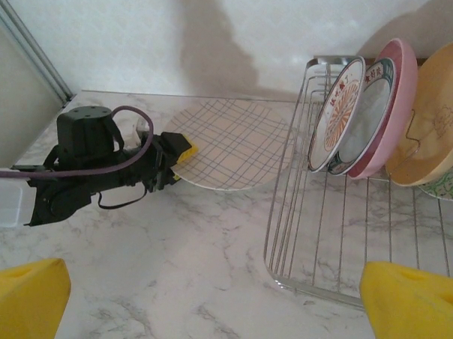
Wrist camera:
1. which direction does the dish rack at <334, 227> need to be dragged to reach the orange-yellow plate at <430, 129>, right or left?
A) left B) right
B)
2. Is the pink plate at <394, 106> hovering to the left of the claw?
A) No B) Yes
A)
